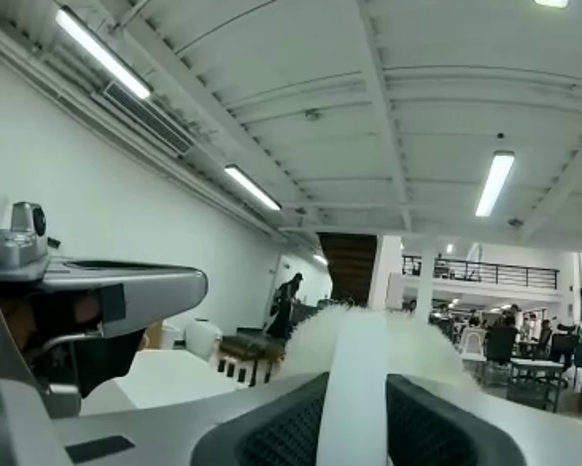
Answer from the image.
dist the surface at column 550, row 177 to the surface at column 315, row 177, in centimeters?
Around 304.8 centimeters.
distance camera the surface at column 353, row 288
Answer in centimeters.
Close to 548.7 centimeters.
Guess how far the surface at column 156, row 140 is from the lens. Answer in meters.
3.187 meters, roughly.
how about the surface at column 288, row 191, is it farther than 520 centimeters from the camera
No
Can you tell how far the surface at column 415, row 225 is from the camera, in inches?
Depth: 145.9 inches.
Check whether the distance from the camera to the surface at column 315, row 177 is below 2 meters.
No
